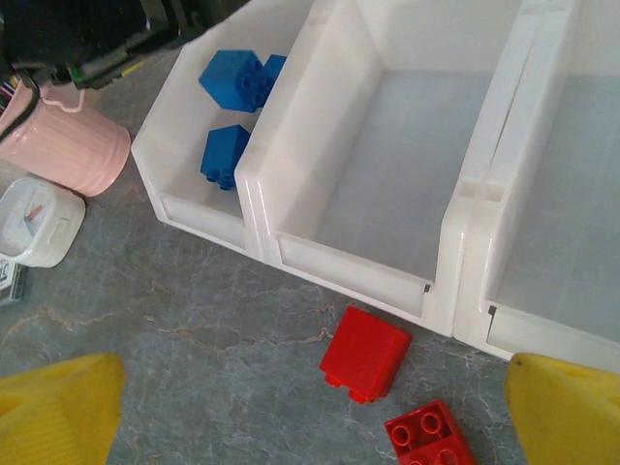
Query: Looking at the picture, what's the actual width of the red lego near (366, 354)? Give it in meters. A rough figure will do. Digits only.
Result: 0.04
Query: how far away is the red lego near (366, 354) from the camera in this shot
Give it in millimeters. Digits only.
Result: 196
